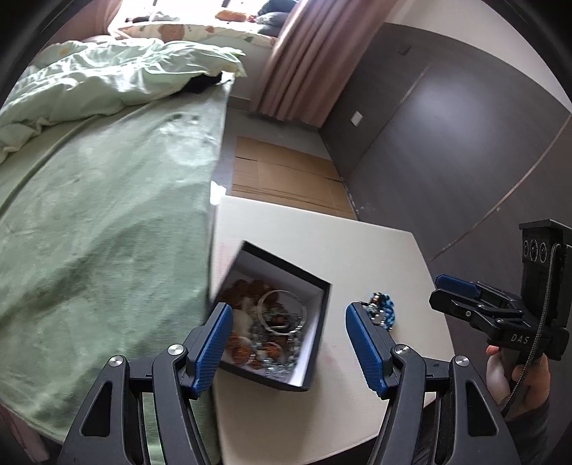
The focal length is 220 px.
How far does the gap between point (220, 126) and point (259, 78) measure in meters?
1.205

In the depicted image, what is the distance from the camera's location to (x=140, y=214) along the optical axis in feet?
0.774

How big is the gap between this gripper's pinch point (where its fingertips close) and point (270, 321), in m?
0.099

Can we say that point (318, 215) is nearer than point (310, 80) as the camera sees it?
Yes

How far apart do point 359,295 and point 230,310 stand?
0.808 feet

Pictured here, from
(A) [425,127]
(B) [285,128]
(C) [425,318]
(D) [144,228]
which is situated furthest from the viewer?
(B) [285,128]

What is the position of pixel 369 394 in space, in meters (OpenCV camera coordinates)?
(0.105, 0.189, 0.225)

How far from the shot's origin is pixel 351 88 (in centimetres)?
123.4

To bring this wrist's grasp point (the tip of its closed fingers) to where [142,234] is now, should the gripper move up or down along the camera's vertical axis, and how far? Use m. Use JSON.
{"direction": "up", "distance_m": 0.052}

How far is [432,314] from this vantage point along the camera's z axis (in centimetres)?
35.1

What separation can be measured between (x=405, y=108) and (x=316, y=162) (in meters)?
0.684

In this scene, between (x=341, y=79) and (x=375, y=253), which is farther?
(x=341, y=79)

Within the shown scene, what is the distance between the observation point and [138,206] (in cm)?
23.9

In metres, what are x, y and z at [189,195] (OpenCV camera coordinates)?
(-0.143, -0.077, 0.291)

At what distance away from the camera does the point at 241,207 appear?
0.313 meters

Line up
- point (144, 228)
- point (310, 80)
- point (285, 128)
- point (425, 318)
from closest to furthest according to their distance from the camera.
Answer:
point (144, 228)
point (425, 318)
point (310, 80)
point (285, 128)

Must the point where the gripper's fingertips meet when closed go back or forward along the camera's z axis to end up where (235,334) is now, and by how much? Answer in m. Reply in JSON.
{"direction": "forward", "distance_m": 0.066}

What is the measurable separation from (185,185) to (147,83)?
1.255 ft

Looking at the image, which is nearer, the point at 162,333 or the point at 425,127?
the point at 162,333

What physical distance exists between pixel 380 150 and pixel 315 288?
1076 millimetres

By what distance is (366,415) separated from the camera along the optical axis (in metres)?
0.205

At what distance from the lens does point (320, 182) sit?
123.9 cm

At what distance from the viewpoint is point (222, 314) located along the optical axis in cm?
10.3

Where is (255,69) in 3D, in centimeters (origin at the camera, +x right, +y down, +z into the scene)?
(-22.4, -126.8, 116.4)

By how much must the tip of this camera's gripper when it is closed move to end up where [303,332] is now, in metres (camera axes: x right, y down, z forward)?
(0.017, 0.054, 0.090)

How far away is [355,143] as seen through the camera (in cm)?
121.2

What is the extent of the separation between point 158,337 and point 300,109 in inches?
67.43
